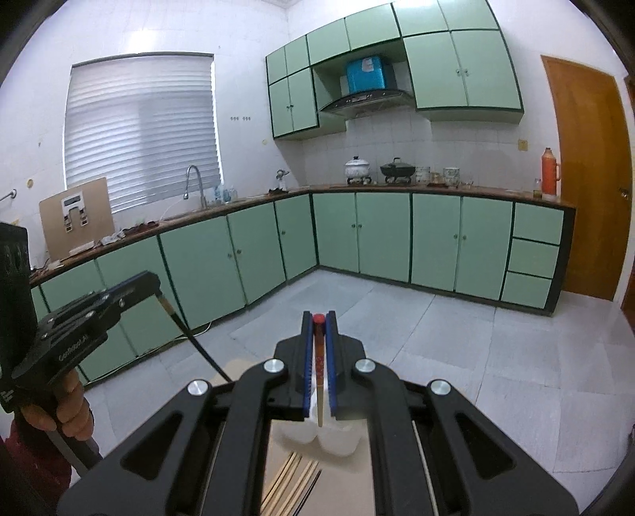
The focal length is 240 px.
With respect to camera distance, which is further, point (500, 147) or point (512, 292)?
point (500, 147)

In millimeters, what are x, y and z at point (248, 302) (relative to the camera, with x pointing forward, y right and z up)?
(1767, -532, -318)

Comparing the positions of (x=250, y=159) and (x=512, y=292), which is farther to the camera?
(x=250, y=159)

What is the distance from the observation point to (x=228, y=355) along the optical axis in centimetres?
130.3

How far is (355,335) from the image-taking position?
139.9 cm

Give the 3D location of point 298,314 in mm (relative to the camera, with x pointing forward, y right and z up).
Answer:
(1679, -142, -382)

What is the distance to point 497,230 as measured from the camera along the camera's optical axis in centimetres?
122.9

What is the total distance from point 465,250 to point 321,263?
1.35 meters

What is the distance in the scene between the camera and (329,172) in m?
2.57

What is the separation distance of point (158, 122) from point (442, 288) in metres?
2.60

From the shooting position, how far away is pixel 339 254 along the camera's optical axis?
86.04 inches

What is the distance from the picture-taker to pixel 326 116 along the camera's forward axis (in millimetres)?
1979

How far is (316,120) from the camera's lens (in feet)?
6.33

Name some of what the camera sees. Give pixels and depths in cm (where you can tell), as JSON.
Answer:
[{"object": "red-topped wooden chopstick", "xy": [319, 381]}, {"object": "white plastic cups", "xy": [337, 441], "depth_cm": 29.6}]

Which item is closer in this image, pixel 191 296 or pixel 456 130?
pixel 191 296

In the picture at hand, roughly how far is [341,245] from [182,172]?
1.52 meters

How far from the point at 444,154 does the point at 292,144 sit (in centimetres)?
164.9

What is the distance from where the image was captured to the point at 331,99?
199.4cm
